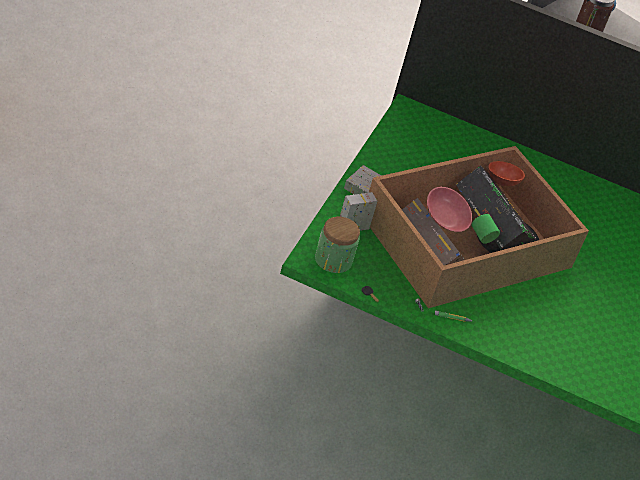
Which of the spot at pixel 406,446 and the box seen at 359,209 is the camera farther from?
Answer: spot at pixel 406,446
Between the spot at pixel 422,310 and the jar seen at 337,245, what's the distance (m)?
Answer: 0.2
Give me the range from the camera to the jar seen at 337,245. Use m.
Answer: 2.8
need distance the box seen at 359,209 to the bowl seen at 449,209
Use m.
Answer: 0.2
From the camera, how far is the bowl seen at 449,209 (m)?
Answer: 2.9
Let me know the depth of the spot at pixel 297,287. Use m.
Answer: 3.8
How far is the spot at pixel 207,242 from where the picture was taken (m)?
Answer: 3.9
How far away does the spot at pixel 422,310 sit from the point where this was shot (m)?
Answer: 2.8
